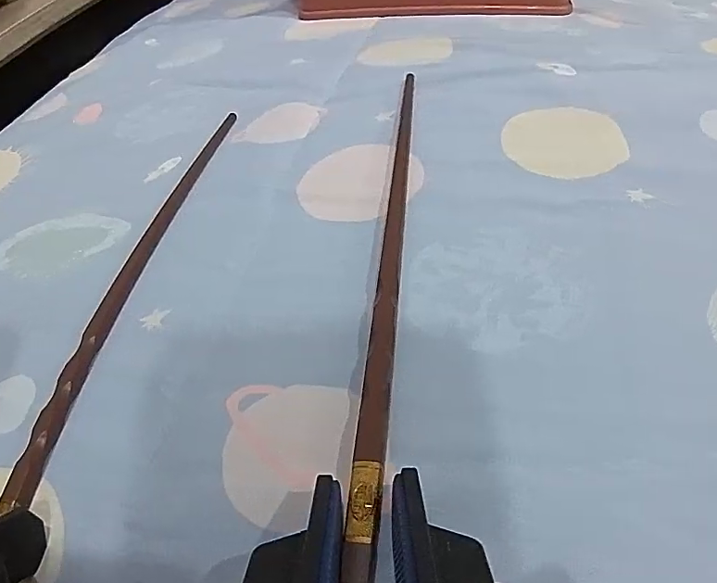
the spot at pixel 197,246 camera distance	0.204 m
depth order the spot at pixel 613,548 vs the spot at pixel 536,323 - farther	the spot at pixel 536,323
nearer the camera, the spot at pixel 152,386 or the spot at pixel 558,553	the spot at pixel 558,553
est. distance the spot at pixel 152,386 to the spot at pixel 1,59	0.330 m
camera-to-spot at pixel 1,59 distance	0.334 m
estimated depth of the spot at pixel 645,83	0.249 m
